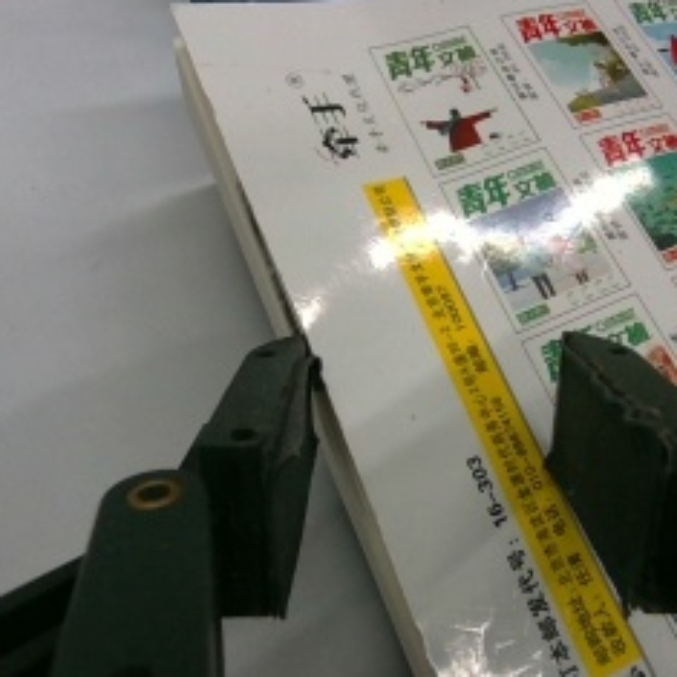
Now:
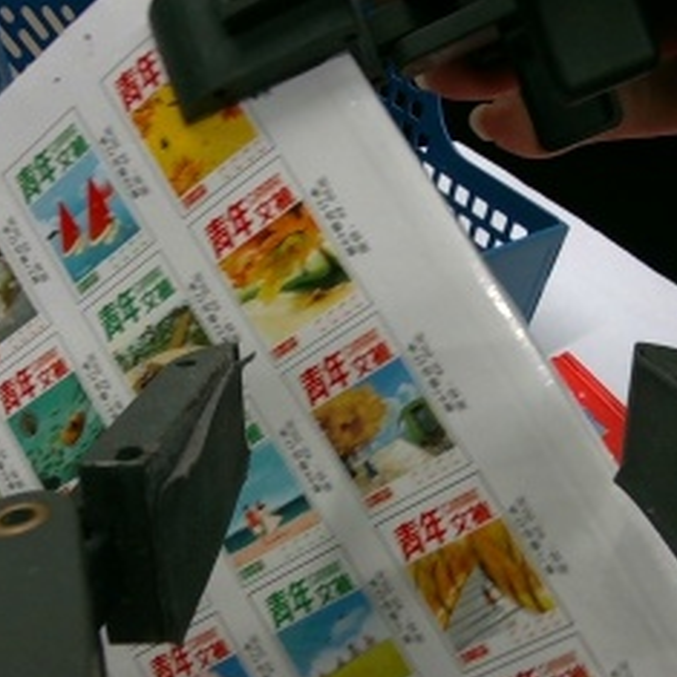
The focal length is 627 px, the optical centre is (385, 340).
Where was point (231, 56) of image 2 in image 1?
moved
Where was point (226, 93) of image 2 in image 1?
moved
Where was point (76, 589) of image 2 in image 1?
on the gripper
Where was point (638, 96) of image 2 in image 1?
out of view
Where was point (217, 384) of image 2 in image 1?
on the gripper
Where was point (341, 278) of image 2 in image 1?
moved
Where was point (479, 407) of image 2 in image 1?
out of view
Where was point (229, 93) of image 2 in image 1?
moved
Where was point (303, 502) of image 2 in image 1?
moved
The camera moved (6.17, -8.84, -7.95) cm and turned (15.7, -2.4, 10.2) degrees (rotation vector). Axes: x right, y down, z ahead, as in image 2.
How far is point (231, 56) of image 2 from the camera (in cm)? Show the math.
Match in image 1: it moved, so can't triangulate
Depth by eye ≈ 11.3 cm
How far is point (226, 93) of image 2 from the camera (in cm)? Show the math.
Match in image 1: it moved, so can't triangulate
Depth by eye ≈ 12.0 cm
